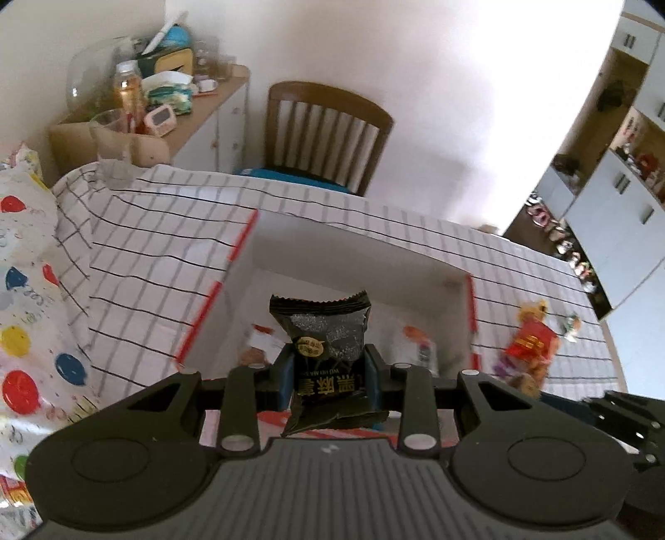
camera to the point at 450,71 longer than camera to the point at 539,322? Yes
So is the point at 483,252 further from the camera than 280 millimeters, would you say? Yes
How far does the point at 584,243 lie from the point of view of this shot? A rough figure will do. Around 1834 millimeters
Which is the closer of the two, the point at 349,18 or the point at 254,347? The point at 254,347
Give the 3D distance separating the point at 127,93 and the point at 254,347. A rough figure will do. Around 550 millimeters
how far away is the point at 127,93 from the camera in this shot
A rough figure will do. Around 435 millimeters
